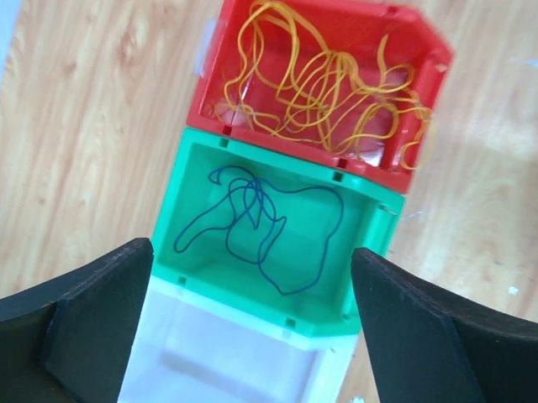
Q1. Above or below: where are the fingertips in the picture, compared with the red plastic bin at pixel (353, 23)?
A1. Below.

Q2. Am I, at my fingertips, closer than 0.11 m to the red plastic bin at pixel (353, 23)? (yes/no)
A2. No.

